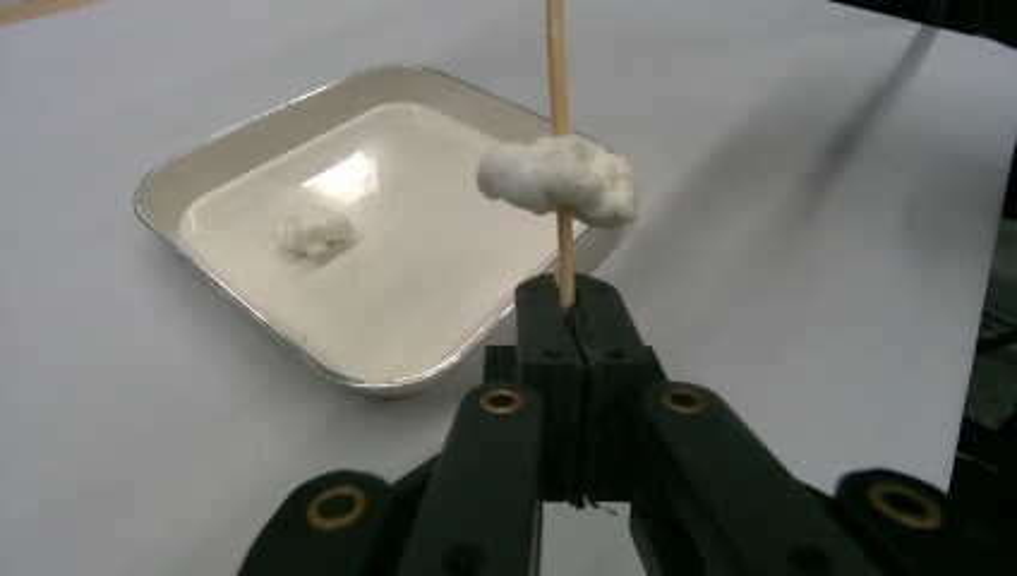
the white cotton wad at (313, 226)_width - 2.3 centimetres
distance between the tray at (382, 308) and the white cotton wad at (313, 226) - 3.9 centimetres
